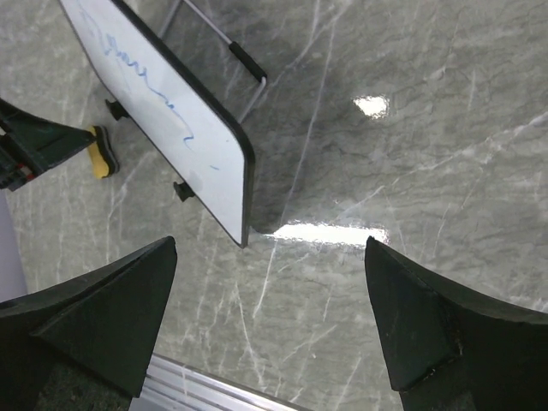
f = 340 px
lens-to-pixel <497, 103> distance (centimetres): 24.7
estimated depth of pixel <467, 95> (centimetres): 25.5
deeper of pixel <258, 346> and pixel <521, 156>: pixel <258, 346>
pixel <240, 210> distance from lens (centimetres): 26.8
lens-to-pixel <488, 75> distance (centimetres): 24.7
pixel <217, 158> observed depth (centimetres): 23.3
